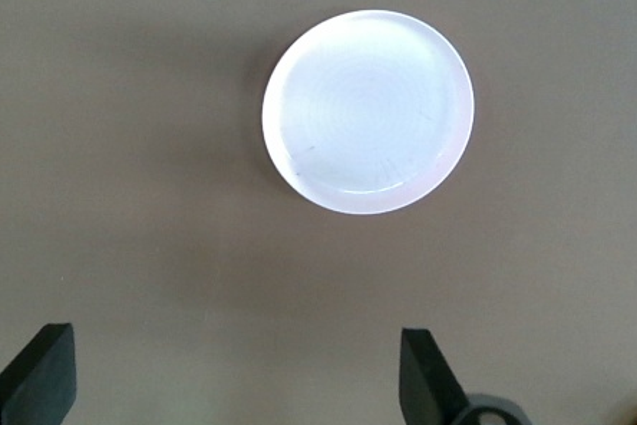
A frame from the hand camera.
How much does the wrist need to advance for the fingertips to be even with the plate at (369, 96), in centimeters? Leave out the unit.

33.5

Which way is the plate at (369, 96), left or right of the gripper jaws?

right

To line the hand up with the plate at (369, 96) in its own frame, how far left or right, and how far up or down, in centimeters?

right 9.4, up 5.8

